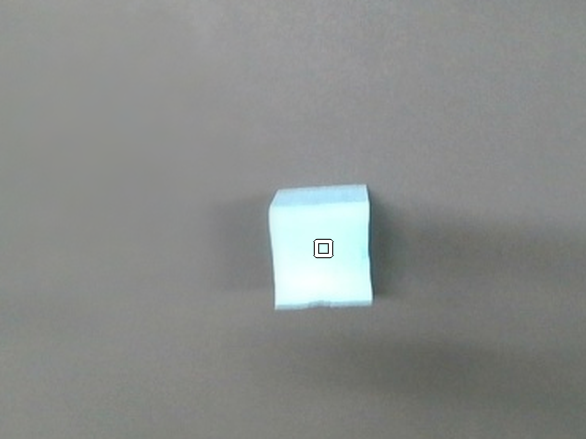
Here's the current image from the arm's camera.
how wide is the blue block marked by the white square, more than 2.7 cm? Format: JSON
{"estimate": true}
